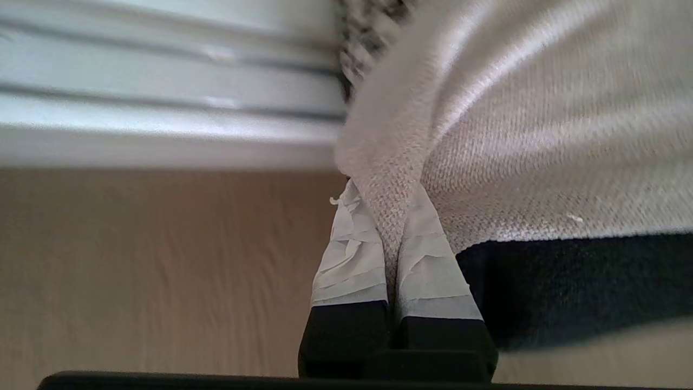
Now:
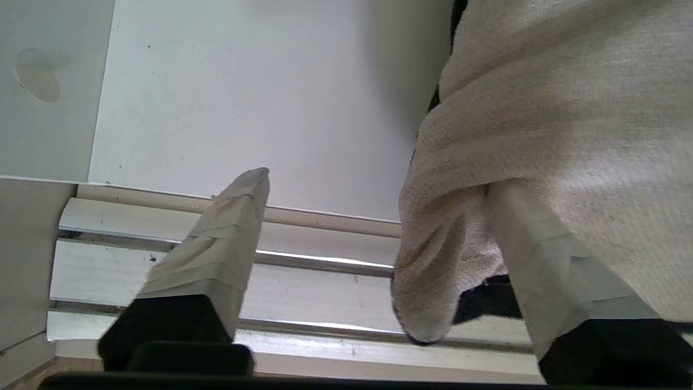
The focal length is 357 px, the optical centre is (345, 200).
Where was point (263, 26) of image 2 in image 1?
out of view
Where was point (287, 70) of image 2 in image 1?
out of view
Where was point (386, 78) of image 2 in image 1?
out of view
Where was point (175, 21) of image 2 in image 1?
out of view
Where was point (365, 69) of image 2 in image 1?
out of view
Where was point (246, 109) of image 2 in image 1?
out of view
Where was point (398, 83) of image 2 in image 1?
out of view
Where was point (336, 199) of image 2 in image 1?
[217, 23]
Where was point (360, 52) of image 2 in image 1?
out of view
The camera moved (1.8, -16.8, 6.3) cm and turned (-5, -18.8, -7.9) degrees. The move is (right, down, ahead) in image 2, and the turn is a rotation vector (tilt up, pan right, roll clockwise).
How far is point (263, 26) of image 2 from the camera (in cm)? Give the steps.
Same point in image 1: out of view, so can't triangulate
Depth: about 19.6 cm
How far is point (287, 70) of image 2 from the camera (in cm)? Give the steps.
Same point in image 1: out of view, so can't triangulate
Depth: about 20.0 cm
